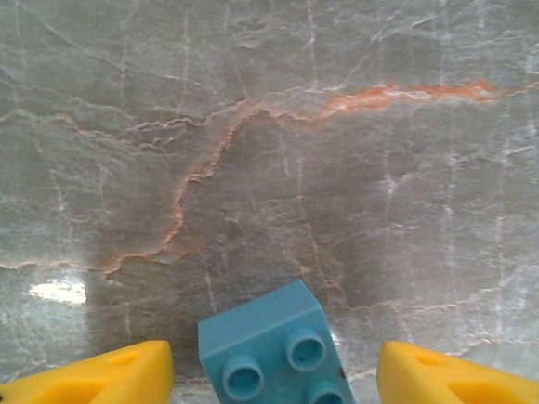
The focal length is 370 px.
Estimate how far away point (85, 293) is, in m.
0.095
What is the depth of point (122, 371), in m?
0.073
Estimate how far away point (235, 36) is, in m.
0.091
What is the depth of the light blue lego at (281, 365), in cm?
8.7
